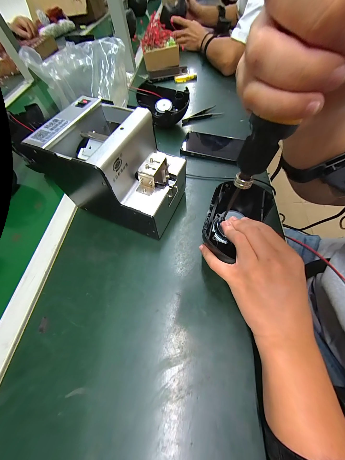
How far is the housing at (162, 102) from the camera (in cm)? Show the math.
Edge pixels: (136, 100), (189, 100)
Real size: about 13.8 cm
Size in pixels = 189 - 136 = 53 px
Focal length: about 160 px
Depth = focal length * real size / size in pixels = 160 * 13.8 / 53 = 41.7 cm
